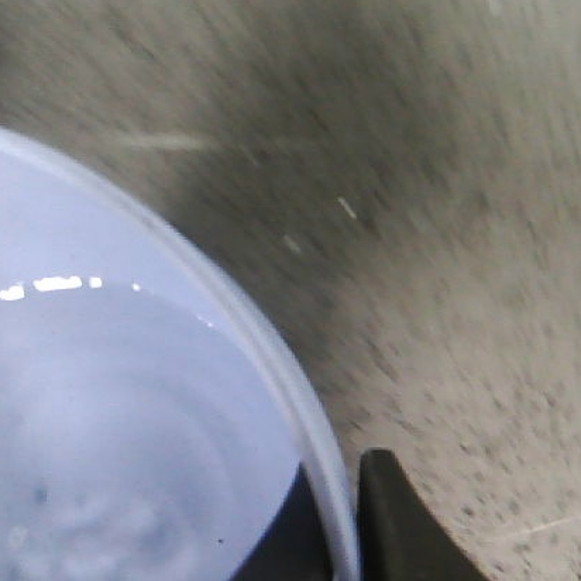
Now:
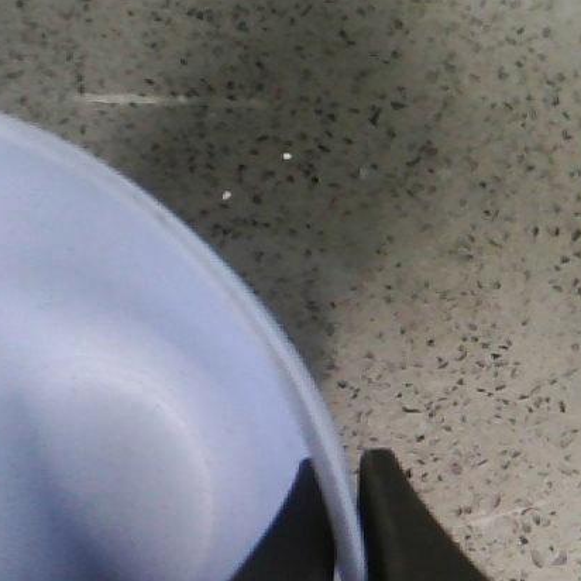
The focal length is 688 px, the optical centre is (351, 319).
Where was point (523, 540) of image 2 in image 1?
[578, 575]
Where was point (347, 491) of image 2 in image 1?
on the gripper
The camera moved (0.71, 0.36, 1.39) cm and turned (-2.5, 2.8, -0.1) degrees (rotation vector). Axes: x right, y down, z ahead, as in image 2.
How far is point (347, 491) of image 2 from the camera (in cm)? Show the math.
Match in image 1: it moves with the camera, so can't triangulate
Depth ≈ 10.2 cm
